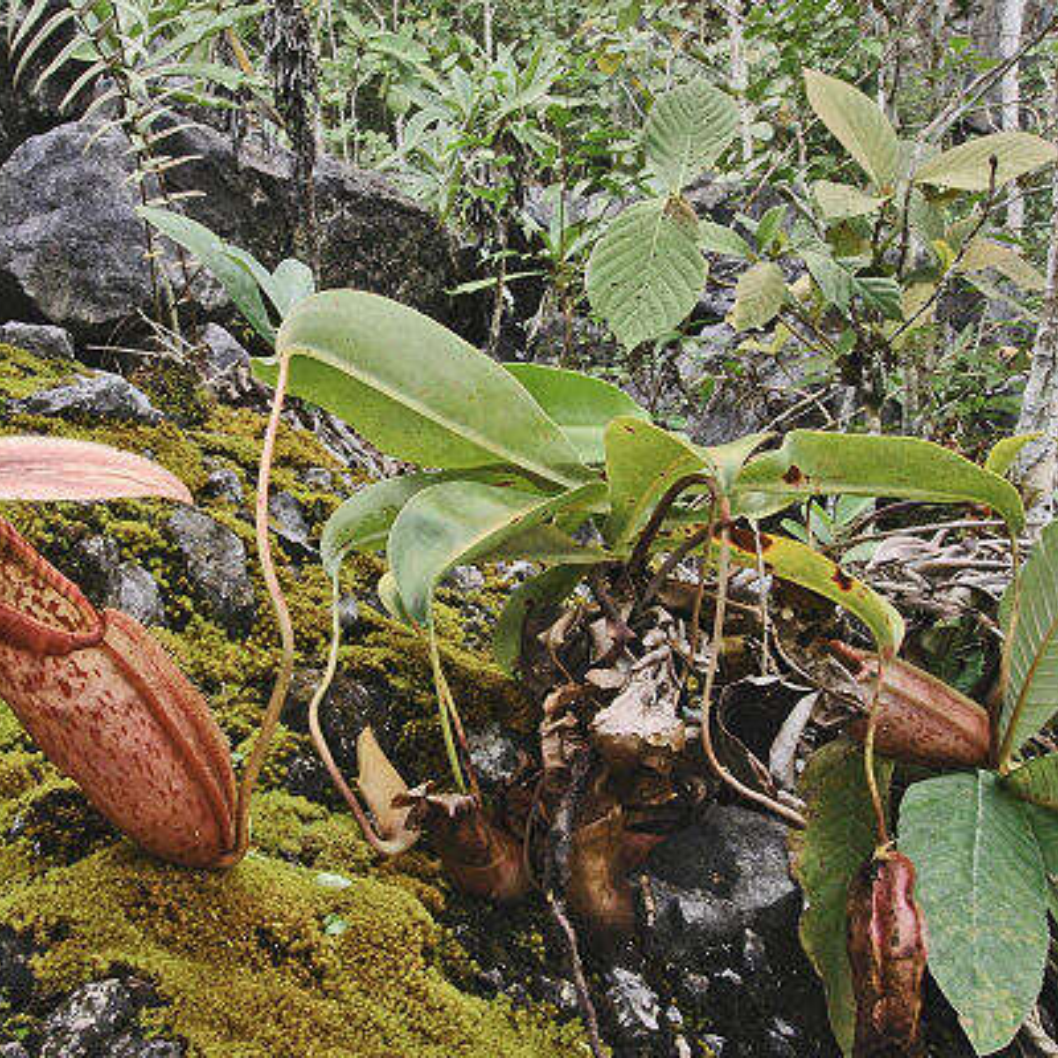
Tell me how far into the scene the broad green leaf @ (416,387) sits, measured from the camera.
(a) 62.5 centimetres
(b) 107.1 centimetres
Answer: (a)
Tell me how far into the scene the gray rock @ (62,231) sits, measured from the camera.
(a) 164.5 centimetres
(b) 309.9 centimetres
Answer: (a)
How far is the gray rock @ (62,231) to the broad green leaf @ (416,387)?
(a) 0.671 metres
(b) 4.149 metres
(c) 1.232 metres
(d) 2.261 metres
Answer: (c)
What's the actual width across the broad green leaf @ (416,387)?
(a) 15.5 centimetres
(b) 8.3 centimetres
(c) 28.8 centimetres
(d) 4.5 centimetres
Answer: (b)
